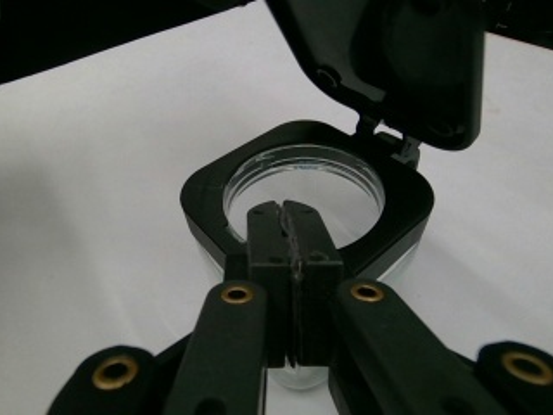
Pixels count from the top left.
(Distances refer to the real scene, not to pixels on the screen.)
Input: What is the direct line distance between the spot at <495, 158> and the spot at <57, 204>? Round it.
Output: The segment joining the spot at <495, 158> and the spot at <57, 204> has a length of 30 cm.
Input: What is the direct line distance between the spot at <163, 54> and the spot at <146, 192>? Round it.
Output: The segment joining the spot at <163, 54> and the spot at <146, 192> has a length of 22 cm.
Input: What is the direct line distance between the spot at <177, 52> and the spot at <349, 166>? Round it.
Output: The segment joining the spot at <177, 52> and the spot at <349, 166> has a length of 33 cm.
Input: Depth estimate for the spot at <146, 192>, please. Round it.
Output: Relative to the camera, the spot at <146, 192> sits at a depth of 26 cm.
